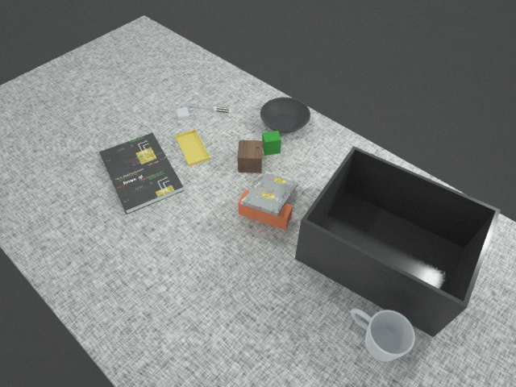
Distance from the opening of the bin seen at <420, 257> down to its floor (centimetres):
14
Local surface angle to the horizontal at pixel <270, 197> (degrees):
26
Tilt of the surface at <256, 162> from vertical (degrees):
2
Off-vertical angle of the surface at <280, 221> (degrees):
1
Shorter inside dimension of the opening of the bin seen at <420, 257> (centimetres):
21
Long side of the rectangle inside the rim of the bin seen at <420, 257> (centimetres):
29
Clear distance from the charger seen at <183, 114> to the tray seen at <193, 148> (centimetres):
6
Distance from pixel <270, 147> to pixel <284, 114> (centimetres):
16
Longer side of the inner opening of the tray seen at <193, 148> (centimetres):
11
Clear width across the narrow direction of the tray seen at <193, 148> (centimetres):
5
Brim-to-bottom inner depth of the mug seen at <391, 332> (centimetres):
6
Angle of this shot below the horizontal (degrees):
53
